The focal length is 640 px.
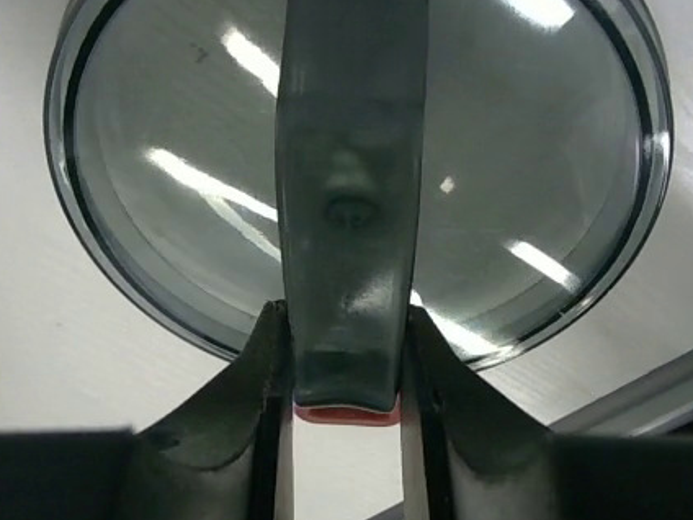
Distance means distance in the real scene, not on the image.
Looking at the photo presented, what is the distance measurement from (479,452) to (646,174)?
0.382 ft

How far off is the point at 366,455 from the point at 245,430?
199 millimetres

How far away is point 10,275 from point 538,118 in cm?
16.6

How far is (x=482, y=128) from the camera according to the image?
0.509 feet

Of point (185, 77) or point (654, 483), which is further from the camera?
point (185, 77)

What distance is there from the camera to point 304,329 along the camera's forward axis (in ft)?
0.40

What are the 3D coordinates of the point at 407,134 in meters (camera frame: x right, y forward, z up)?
(0.009, 0.097, 0.019)

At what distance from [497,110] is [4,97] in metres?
0.12

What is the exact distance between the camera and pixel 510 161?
16.2 centimetres

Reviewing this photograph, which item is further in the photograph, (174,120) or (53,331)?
(53,331)

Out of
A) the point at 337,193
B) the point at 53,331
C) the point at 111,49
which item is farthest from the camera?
the point at 53,331

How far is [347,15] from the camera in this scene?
98 mm

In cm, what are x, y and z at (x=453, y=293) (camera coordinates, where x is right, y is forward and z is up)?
(3.1, 18.6, -1.0)

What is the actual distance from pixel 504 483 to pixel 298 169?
66mm

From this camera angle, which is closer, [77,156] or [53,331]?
[77,156]

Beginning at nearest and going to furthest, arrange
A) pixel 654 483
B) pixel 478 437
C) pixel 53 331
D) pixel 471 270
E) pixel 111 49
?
pixel 654 483 → pixel 478 437 → pixel 111 49 → pixel 471 270 → pixel 53 331

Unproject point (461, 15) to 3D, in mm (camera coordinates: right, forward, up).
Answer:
(25, 136, 53)

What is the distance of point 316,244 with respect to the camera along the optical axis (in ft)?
0.36

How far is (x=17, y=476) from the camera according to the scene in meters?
0.03

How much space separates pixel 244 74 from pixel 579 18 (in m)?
0.08

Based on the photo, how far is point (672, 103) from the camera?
0.15m

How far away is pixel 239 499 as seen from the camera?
0.219 feet

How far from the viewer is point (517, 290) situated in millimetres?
185
